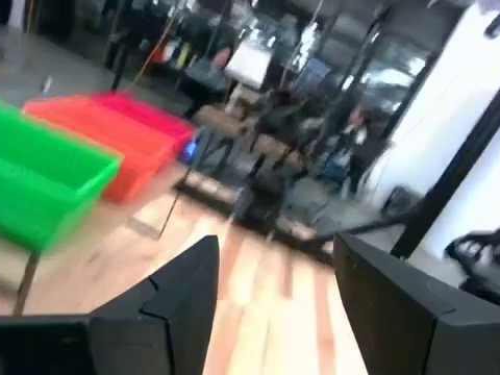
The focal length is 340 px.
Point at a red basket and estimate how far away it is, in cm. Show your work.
Position in the image: (159, 120)
Edges: (111, 94), (188, 141)
Size in the image = sqrt((188 - 111)**2 + (141 - 94)**2) = 90 px
Physical size ~ 15.0 cm
Distance = focal length * physical size / size in the image = 340 * 15.0 / 90 = 56.7 cm
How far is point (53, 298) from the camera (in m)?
0.429
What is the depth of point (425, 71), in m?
4.081
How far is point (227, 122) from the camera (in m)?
2.148
